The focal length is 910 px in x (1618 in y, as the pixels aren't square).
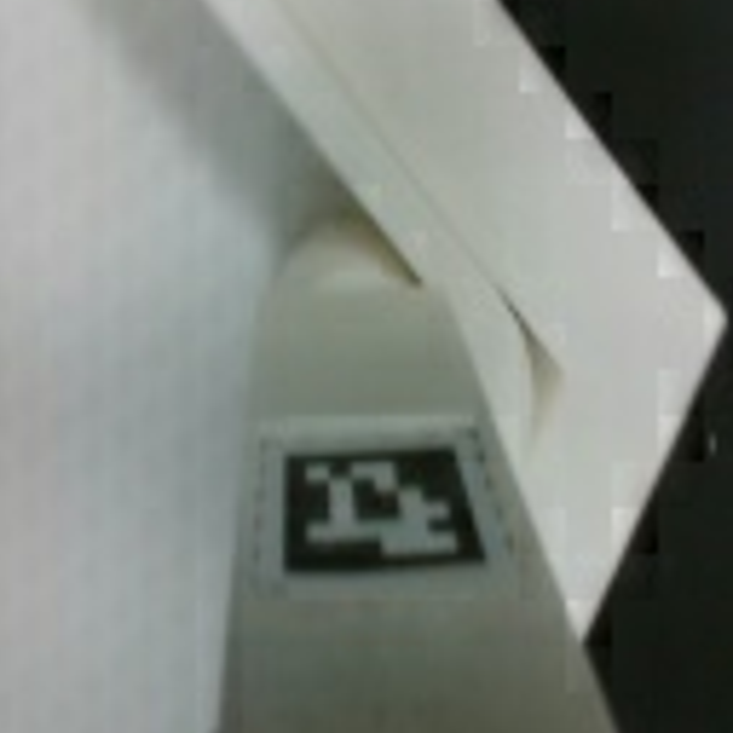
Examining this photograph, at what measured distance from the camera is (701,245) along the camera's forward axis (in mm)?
184

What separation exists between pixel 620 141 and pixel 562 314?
0.04m

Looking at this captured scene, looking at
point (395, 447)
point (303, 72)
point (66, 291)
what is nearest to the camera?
point (395, 447)

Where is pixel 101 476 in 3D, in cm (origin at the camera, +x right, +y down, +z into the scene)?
(-5.2, 1.2, 17.9)

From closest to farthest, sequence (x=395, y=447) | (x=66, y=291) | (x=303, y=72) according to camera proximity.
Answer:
1. (x=395, y=447)
2. (x=303, y=72)
3. (x=66, y=291)

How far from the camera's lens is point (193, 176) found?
0.17 metres

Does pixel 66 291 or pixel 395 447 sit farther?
pixel 66 291

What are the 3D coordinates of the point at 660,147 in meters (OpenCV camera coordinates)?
(0.058, -0.024, 0.181)

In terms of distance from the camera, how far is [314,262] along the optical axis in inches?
6.45

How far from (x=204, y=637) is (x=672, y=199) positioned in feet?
0.35

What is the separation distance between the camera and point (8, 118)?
167 mm

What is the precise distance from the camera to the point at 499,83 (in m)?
0.15

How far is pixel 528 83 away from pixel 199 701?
9.7 cm

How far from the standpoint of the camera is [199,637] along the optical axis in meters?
0.19

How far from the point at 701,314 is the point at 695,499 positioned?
0.04 metres

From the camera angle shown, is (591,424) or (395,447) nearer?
(395,447)

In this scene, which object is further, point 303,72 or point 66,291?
point 66,291

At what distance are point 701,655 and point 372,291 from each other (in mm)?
91

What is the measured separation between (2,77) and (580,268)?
105 mm

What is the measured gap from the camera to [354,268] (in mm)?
160

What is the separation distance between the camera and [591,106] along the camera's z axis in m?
0.18

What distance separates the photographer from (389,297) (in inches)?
6.13

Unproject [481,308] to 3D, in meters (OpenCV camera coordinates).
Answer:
(0.019, -0.005, 0.153)
